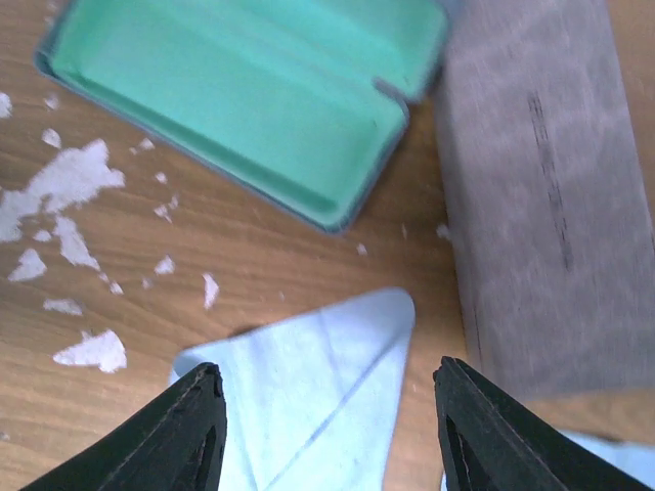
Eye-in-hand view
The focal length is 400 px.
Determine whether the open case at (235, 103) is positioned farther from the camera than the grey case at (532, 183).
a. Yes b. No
a. Yes
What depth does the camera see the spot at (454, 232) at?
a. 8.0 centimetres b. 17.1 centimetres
b. 17.1 centimetres
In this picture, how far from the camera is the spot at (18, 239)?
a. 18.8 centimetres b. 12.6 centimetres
a. 18.8 centimetres
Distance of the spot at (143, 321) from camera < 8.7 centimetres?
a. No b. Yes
a. No
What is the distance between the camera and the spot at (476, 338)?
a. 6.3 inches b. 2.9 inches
a. 6.3 inches
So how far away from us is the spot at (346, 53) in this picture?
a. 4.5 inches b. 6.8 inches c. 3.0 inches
b. 6.8 inches
